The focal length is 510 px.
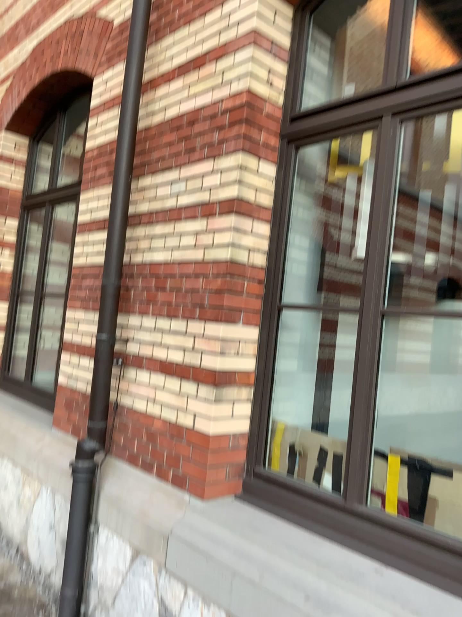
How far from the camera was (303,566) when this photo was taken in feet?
5.88

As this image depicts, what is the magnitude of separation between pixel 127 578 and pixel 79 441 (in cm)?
72

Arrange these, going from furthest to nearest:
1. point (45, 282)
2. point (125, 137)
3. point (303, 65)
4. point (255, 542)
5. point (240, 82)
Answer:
1. point (45, 282)
2. point (125, 137)
3. point (303, 65)
4. point (240, 82)
5. point (255, 542)

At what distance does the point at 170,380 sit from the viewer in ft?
8.24

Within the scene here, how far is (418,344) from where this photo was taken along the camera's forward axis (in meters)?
2.39

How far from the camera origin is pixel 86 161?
3488mm

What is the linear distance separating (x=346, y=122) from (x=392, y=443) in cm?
146

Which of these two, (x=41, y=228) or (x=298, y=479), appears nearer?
(x=298, y=479)

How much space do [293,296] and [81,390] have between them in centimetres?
150

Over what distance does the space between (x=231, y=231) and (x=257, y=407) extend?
824mm

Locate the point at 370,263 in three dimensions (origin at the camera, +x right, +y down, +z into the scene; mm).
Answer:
(559, -155, 2037)

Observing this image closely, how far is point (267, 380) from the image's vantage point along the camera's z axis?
2418 millimetres

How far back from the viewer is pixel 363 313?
2041 millimetres

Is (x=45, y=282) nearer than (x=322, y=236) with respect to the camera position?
No

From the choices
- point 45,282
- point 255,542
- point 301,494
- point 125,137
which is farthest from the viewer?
point 45,282

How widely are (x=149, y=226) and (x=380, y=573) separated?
6.34 ft

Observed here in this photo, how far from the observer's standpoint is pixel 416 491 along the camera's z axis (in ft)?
6.18

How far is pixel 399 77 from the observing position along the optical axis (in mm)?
2064

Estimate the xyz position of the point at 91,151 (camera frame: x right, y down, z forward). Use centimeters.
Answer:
(-93, -100, 344)

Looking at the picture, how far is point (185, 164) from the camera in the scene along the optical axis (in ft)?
8.53

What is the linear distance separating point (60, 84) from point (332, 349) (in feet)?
10.5

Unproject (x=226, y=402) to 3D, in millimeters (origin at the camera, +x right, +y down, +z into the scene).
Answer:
(-18, 457, 2330)

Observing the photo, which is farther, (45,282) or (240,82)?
(45,282)
